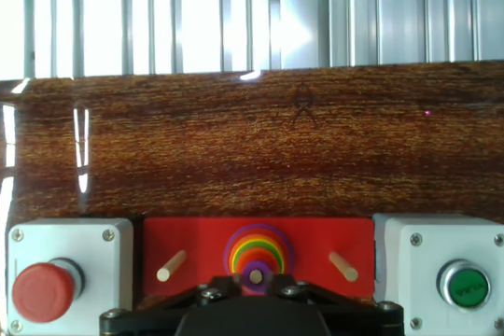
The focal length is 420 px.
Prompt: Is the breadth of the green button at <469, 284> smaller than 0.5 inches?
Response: no

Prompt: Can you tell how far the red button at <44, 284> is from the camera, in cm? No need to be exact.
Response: 24 centimeters

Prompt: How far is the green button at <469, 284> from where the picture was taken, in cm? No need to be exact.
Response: 25 centimeters

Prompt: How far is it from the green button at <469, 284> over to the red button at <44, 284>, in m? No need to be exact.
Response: 0.25 meters

